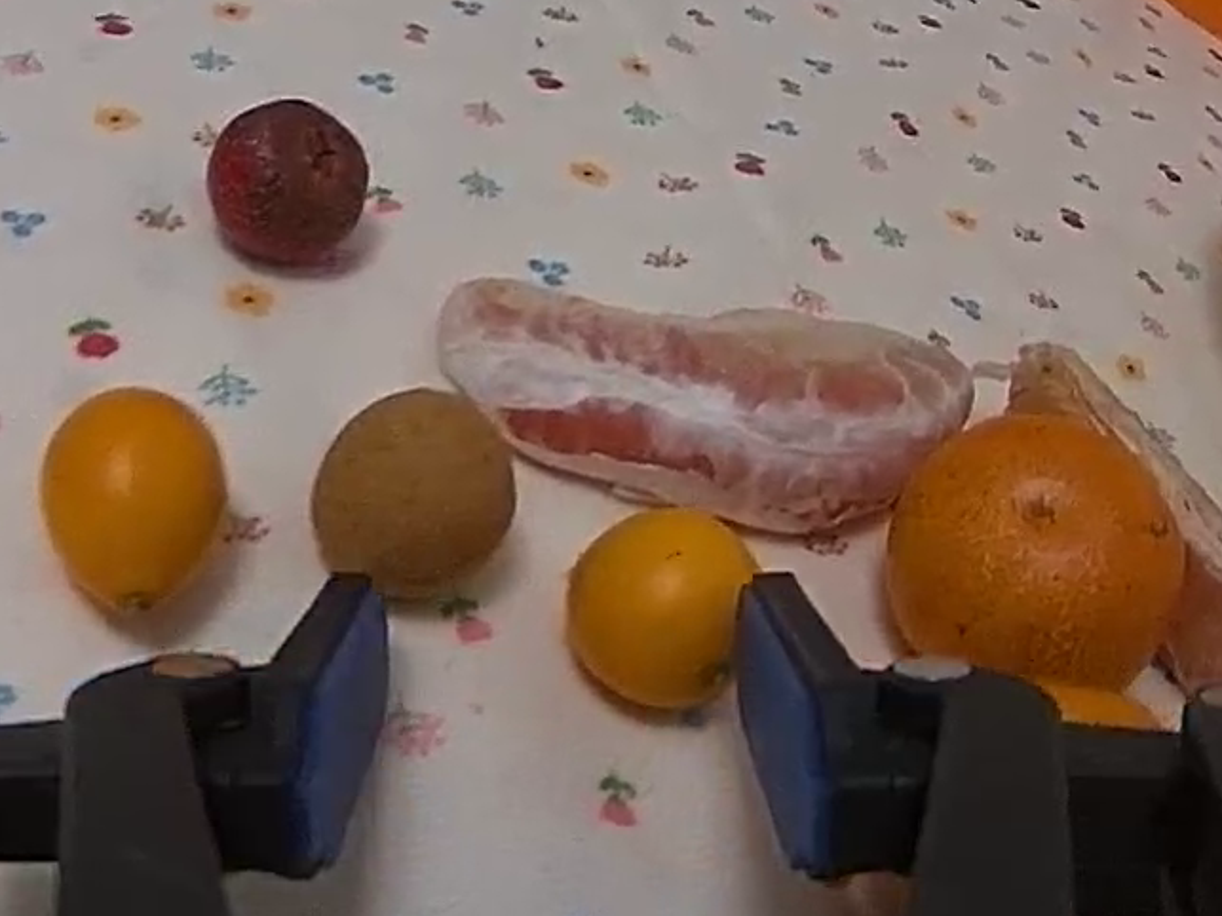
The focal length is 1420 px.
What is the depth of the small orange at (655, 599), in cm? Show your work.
Real size ≈ 2.5 cm
Endpoints: (628, 709), (678, 510)
Size in the image = √((678 − 628)² + (709 − 510)²) = 205 px
Distance from the camera = focal length × real size / size in the image = 1420 × 2.5 / 205 = 17.3 cm
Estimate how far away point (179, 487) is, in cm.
15.9
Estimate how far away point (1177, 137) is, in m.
0.377
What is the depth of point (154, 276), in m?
0.210
